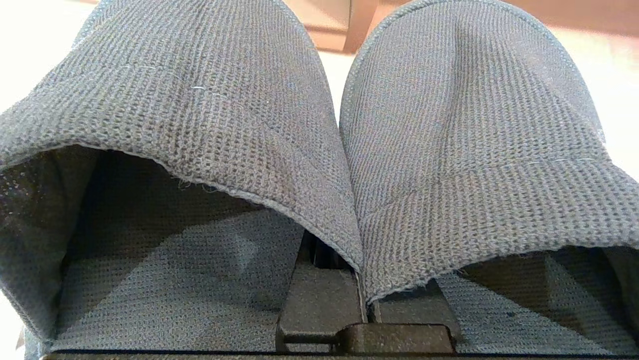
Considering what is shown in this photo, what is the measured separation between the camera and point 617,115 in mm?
695

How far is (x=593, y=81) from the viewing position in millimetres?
702

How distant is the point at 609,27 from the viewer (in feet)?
2.37

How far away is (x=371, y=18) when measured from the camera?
60.4 centimetres

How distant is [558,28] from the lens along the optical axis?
70.8 cm

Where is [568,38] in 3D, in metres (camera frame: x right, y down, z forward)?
(0.552, -0.313, 0.709)

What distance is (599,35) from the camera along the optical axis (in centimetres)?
71.7

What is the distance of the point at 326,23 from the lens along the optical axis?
64.8 cm

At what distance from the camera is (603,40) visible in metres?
0.72

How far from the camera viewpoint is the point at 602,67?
0.71 metres
